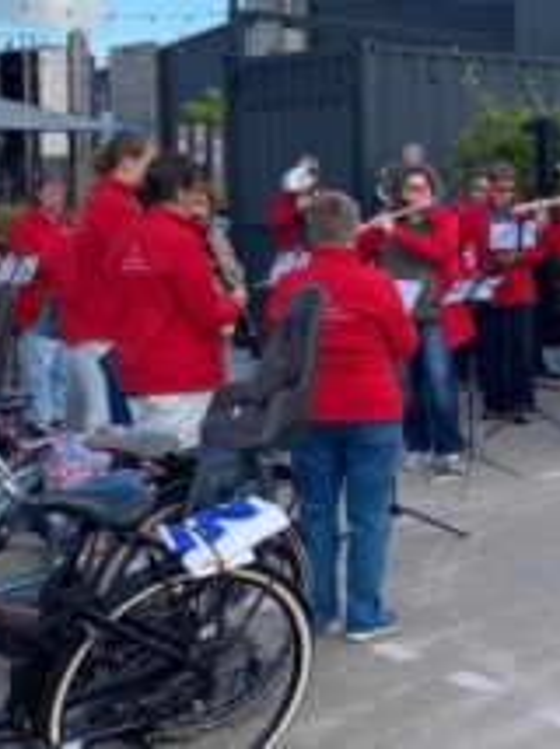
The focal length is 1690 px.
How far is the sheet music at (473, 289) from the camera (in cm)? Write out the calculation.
Endpoints: (443, 299), (502, 279)
True size: about 37.2 cm
Apparent size = sqrt((502 - 443)^2 + (299 - 279)^2) = 62 px
Depth = focal length * true size / apparent size = 1690 * 37.2 / 62 = 1014.0 cm
